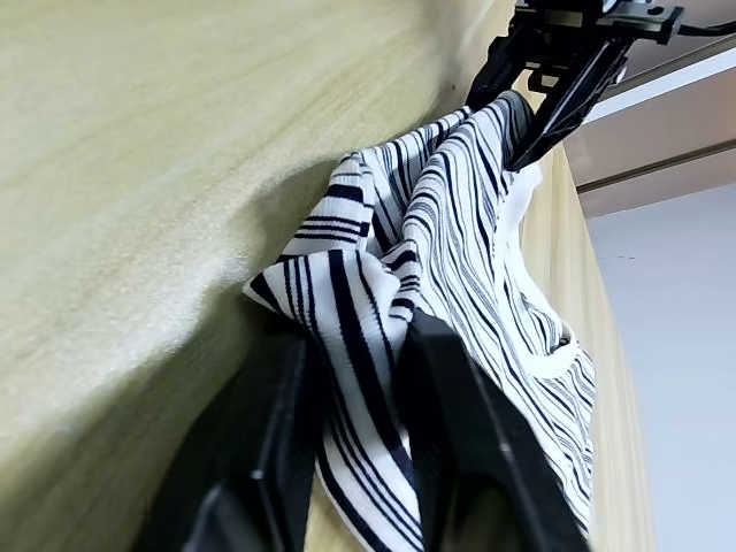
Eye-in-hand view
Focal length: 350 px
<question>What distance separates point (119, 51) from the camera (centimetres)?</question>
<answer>7.6 cm</answer>
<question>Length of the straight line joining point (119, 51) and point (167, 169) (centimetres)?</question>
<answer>2.7 cm</answer>
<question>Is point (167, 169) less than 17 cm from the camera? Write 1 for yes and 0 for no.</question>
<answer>1</answer>
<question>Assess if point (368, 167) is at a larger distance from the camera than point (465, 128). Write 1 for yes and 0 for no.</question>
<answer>0</answer>
